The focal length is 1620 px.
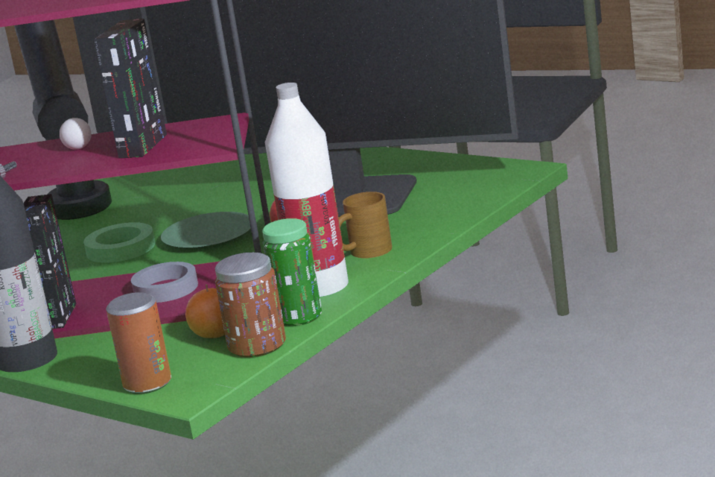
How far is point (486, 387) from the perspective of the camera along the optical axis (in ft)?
11.524

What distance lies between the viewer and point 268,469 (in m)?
3.314

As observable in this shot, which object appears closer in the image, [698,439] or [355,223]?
[355,223]

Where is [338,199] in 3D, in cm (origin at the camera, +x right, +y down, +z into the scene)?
(-3.2, -6.6, 273.0)

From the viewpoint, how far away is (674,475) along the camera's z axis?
10.054ft

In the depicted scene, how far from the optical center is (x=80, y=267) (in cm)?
263.0

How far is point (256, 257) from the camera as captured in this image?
2.211 m

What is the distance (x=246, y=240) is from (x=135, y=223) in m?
0.209

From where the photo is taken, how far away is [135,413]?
83.69 inches

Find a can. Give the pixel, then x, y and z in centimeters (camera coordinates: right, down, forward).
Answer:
(138, 343), at (-28.7, 13.7, 212.4)

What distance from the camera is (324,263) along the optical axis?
7.746 feet

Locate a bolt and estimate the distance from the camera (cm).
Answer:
(7,168), 231.7 cm

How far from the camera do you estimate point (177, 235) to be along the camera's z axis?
2682 mm

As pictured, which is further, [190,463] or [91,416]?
[91,416]

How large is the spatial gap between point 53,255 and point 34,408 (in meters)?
1.450

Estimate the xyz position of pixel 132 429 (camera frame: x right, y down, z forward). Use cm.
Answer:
(-49.7, 42.1, 356.9)

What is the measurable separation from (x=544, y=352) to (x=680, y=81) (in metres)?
2.015

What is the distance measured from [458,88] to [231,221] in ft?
1.443

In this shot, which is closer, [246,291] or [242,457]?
[246,291]
